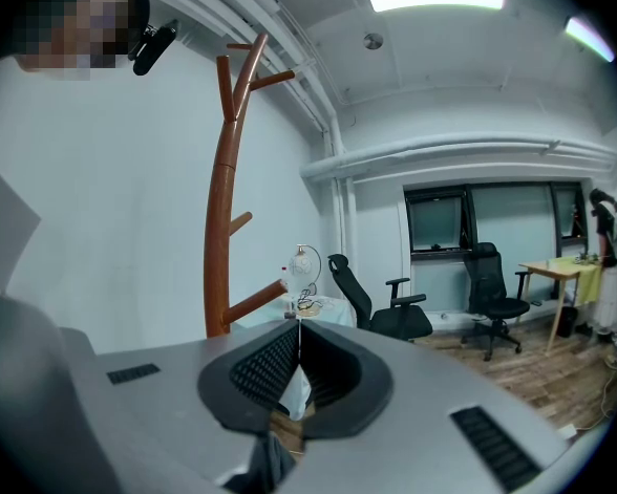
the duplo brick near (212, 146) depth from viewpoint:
can't see any duplo brick
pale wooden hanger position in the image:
not in view
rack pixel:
(220, 207)
